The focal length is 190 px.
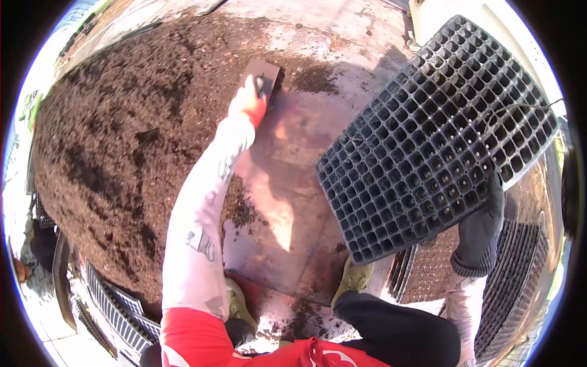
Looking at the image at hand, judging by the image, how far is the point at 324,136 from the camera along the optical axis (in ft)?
1.711

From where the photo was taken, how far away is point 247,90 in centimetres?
35.6

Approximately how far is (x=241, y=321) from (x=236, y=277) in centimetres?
15.0

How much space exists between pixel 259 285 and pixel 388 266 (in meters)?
0.423

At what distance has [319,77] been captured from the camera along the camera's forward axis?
19.93 inches

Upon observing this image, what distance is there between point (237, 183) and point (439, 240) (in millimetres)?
630

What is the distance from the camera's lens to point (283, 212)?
535 millimetres

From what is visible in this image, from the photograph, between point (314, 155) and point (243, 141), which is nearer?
point (243, 141)

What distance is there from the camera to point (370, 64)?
50.9 centimetres

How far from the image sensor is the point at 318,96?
1.693ft

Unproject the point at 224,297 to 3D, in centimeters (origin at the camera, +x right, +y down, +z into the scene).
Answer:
(-8.2, 12.9, 19.9)

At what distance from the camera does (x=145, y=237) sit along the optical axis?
47.8 cm

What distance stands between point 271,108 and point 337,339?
841mm

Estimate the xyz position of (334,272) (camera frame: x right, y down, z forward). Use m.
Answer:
(0.136, 0.242, 0.534)

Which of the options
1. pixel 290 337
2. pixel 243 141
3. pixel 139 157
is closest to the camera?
pixel 243 141

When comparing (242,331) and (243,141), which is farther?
(242,331)

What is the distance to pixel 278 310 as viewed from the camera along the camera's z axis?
21.28 inches

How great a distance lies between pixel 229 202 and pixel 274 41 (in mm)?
589

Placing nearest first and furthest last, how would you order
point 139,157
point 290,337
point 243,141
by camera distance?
1. point 243,141
2. point 139,157
3. point 290,337

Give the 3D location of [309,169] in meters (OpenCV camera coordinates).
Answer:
(0.053, -0.072, 0.527)

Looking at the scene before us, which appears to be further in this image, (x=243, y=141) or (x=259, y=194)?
(x=259, y=194)

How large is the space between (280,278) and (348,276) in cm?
20.7

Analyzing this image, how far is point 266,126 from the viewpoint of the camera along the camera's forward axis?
0.534 m
